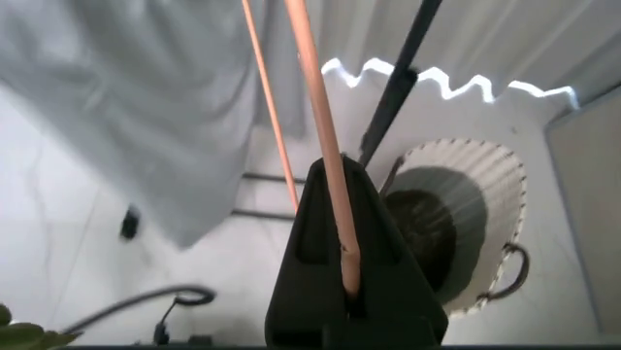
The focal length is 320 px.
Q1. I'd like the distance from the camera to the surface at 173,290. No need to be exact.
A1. Approximately 102cm.

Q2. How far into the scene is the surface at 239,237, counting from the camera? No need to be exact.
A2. Approximately 111cm.

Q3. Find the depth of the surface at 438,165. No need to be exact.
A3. Estimated at 88cm.

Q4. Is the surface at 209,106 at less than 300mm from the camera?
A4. Nope

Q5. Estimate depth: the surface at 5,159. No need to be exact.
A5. It's about 115cm away.

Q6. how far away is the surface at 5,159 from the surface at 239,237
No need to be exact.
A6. I get 94cm.

